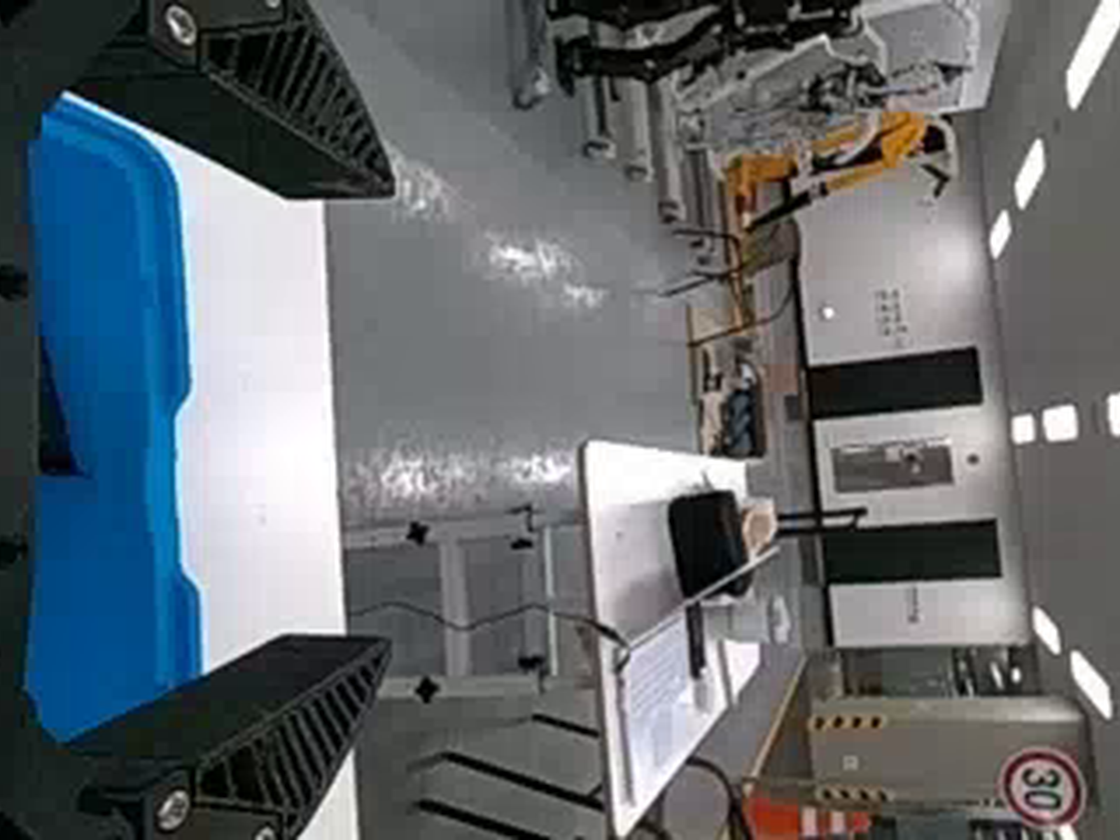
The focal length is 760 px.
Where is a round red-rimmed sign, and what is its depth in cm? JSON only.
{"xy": [1044, 796], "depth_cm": 426.9}
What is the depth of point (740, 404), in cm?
561.4
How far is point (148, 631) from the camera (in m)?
0.323
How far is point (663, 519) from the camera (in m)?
1.484
